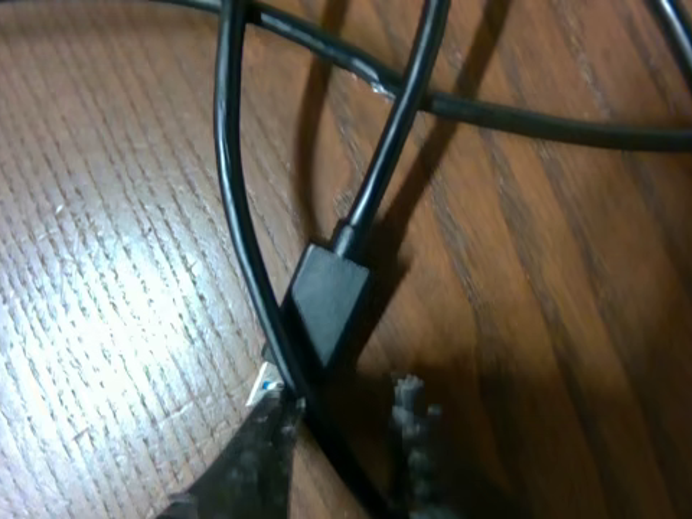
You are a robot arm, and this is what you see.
Depth to the point at column 26, row 28, please. Round it. Answer: 4 in
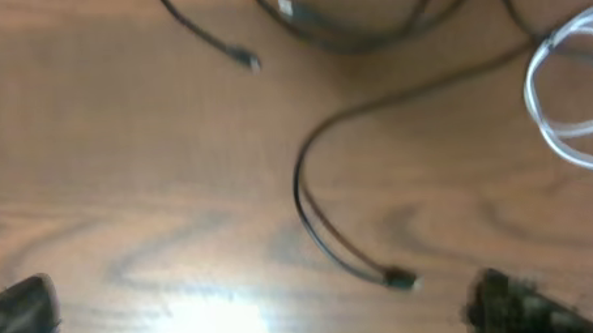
Depth to the point at column 273, row 161, please. Round it. Answer: 14 in
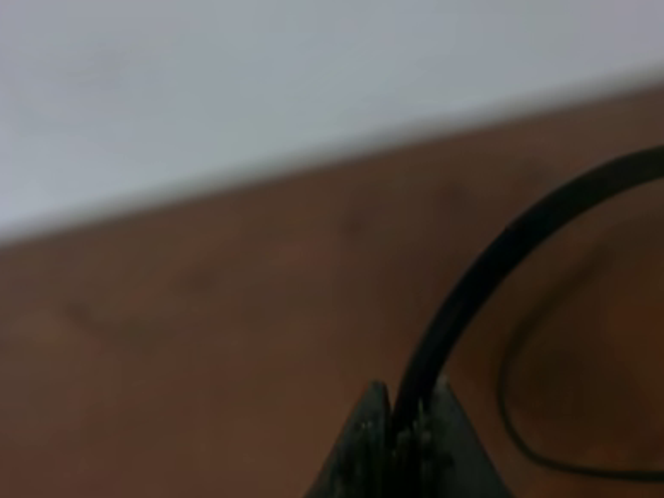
Depth to the point at column 343, row 100, please. Round it. Answer: 19 in
